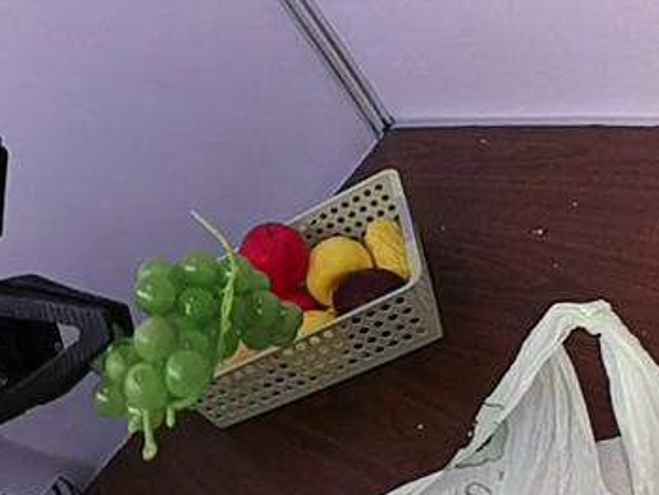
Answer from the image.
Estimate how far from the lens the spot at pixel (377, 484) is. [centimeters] Approximately 51.7 centimeters
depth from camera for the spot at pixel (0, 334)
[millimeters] Approximately 270 millimeters
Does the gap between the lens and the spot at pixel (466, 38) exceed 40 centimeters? Yes
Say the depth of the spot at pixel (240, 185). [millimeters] Approximately 899 millimeters
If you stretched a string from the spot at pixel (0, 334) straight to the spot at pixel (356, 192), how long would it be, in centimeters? Approximately 50.6 centimeters
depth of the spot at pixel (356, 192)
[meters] Approximately 0.729 meters
